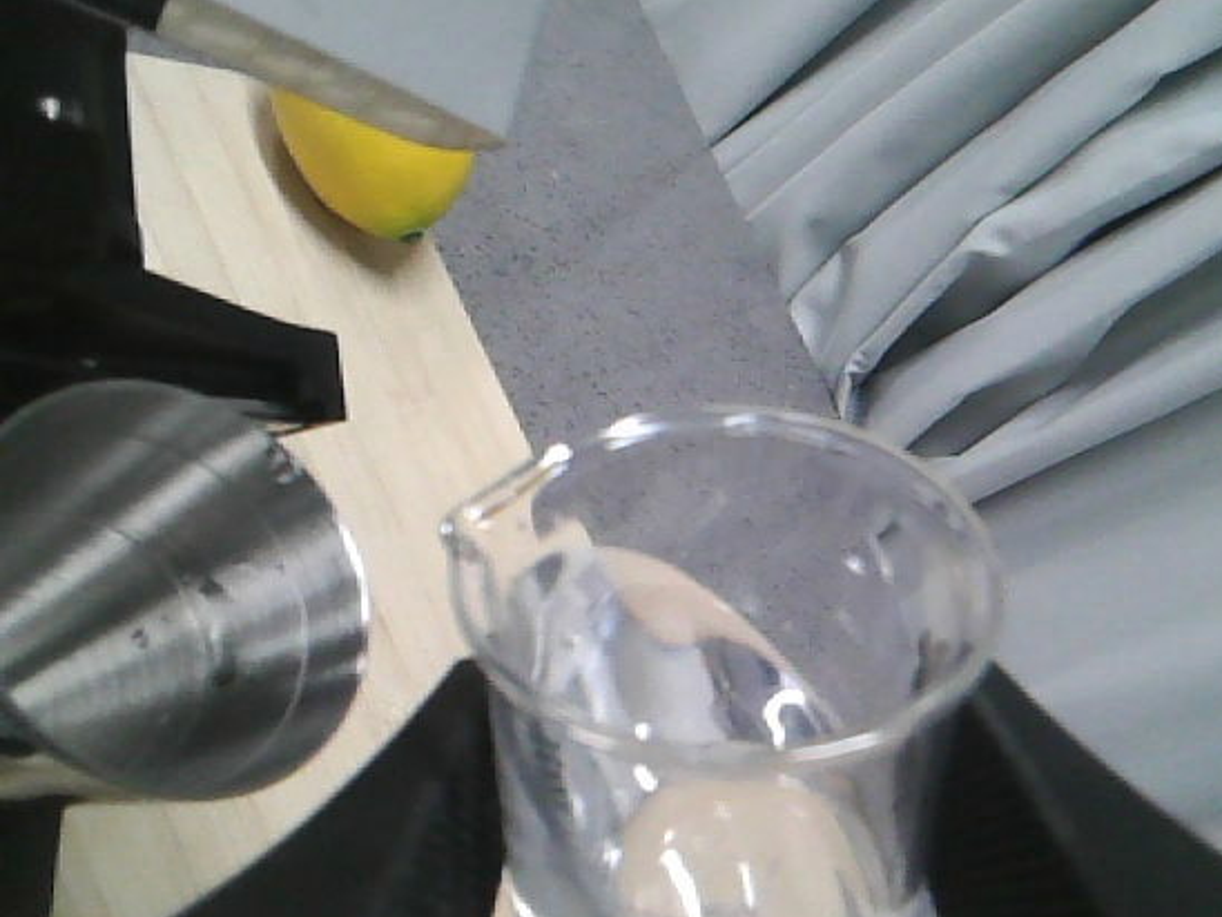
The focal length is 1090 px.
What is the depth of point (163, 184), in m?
0.34
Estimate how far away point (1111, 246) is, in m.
0.60
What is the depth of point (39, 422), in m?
0.11
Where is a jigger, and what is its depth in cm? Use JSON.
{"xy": [168, 594], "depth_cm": 13.3}
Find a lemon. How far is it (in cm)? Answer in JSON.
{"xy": [382, 168], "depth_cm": 35.3}
